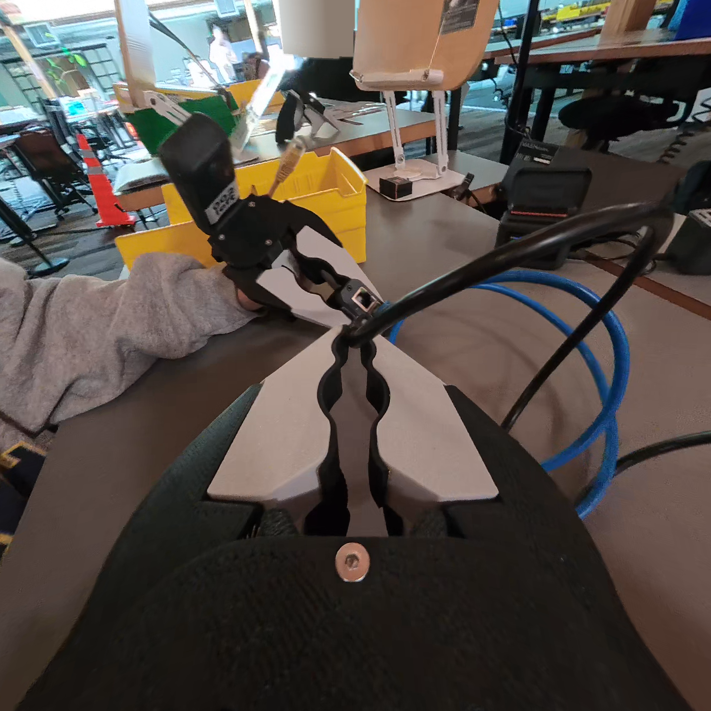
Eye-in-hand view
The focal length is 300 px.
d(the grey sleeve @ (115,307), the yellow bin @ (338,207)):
25 cm
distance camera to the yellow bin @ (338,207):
35 cm
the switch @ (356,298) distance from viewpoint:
23 cm
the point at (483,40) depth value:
39 cm
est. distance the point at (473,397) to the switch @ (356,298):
12 cm
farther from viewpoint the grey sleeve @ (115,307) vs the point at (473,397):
the grey sleeve @ (115,307)
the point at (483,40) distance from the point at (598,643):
58 cm
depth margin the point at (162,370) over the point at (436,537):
26 cm
